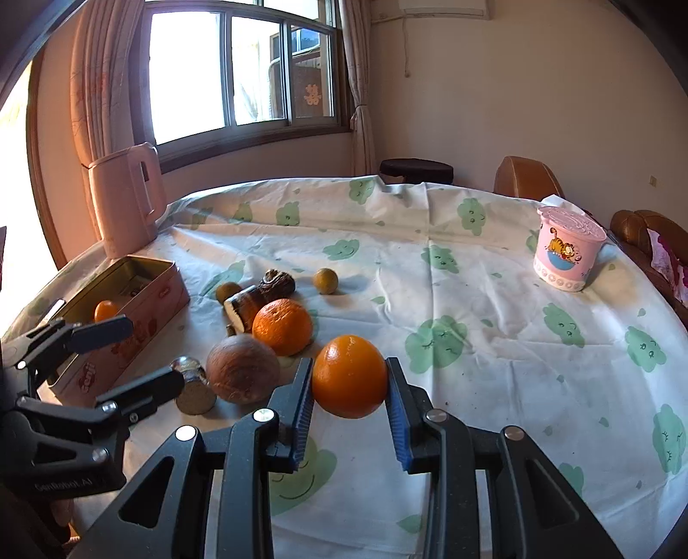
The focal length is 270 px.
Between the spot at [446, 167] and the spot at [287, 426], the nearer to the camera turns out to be the spot at [287, 426].
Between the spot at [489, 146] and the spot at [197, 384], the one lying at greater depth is the spot at [489, 146].
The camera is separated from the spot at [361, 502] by 11.0 cm.
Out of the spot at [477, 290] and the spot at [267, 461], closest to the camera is the spot at [267, 461].
